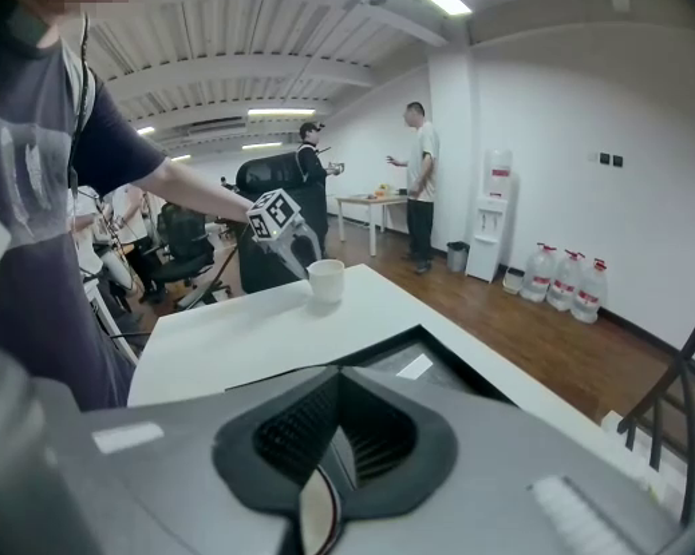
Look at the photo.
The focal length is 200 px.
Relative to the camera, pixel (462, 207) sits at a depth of 1.92 m.
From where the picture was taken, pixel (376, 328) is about 0.36 m away.
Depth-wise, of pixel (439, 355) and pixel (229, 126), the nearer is pixel (439, 355).
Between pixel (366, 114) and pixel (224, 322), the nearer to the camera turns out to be pixel (224, 322).
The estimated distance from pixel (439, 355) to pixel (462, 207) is 2.15 m.
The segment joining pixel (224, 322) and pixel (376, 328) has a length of 0.31 m.
